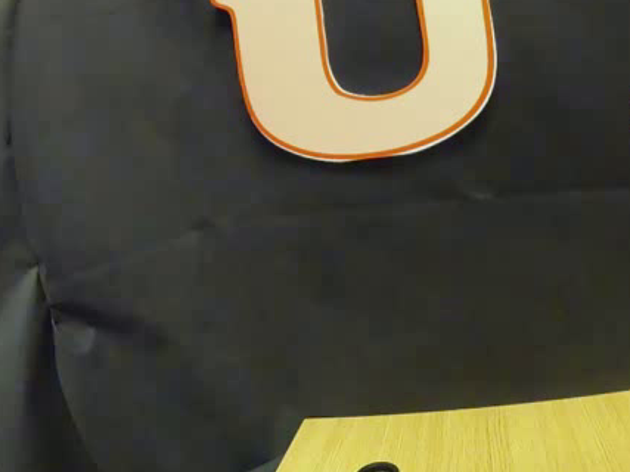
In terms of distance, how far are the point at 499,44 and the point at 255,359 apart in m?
0.505

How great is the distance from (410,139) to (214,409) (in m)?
0.478

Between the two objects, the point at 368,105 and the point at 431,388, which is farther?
the point at 431,388

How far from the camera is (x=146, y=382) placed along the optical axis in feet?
1.956

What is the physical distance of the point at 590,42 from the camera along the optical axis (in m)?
0.380

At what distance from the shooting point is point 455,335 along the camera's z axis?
54.1 cm

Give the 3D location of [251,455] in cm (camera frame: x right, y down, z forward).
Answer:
(-11.4, 35.6, 63.3)

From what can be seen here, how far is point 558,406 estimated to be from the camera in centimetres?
54.3

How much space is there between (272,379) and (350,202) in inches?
11.48

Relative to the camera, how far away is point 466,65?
16.51 inches

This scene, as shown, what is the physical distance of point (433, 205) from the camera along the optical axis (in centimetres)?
48.6

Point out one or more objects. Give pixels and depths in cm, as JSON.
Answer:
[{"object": "wooden table", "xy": [464, 450], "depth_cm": 50.7}]

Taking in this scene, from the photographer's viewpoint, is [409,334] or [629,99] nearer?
[629,99]

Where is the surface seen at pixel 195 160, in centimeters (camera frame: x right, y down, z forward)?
(-13.9, -9.9, 52.2)

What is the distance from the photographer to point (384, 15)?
1.414 feet

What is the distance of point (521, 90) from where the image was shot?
41.7 centimetres

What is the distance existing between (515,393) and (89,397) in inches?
23.52
